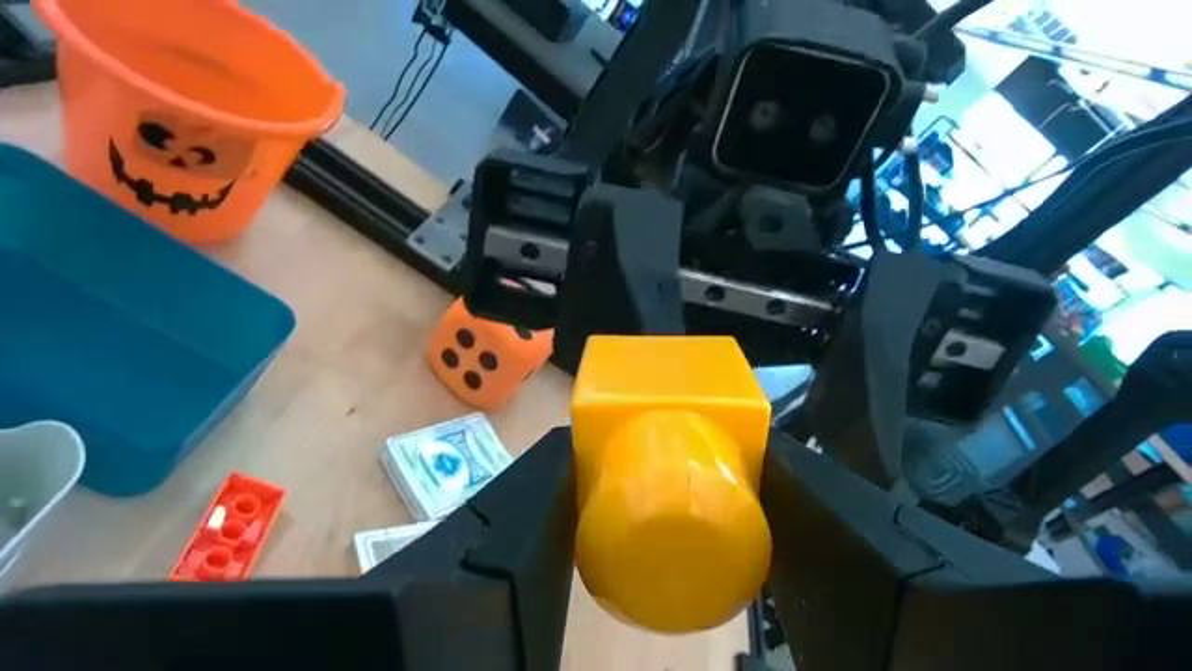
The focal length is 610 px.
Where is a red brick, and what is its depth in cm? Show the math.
Pixel: (230, 528)
Edge pixels: (200, 521), (262, 551)
Span in the image = √((262 - 200)² + (551 - 521)²) = 69 px
True span ≈ 3.4 cm
Distance from the camera = focal length · true span / span in the image = 610 · 3.4 / 69 = 30.1 cm
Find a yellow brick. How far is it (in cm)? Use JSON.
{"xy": [669, 474], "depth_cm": 8.0}
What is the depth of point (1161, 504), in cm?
314.3
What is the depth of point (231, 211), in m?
0.426
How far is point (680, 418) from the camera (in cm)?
9.1
